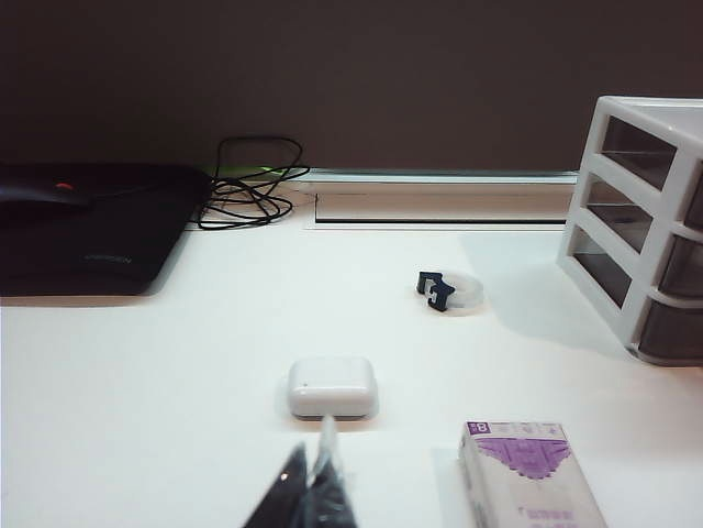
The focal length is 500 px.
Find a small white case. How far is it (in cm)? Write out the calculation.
Position in the image: (325, 385)
Endpoints: (288, 386), (376, 386)
Span in pixels = 376 - 288 = 88 px
Actual span: about 5.5 cm
Depth = focal length * actual span / span in pixels = 500 * 5.5 / 88 = 31.2 cm
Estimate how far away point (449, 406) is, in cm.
32.4
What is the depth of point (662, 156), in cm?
35.7
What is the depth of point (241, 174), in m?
0.68
